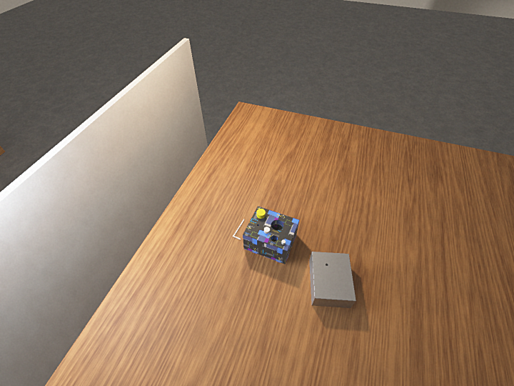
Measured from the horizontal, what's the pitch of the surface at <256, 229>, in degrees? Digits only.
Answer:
1
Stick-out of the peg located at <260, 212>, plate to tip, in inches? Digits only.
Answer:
0.5
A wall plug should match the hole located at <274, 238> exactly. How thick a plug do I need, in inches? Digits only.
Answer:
0.7
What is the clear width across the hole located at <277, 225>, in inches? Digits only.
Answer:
1.2
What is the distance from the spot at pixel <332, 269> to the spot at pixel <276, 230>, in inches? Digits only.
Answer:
6.2
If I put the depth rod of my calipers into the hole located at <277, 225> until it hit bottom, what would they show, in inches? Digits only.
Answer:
1.0
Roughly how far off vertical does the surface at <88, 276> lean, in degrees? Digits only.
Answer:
0
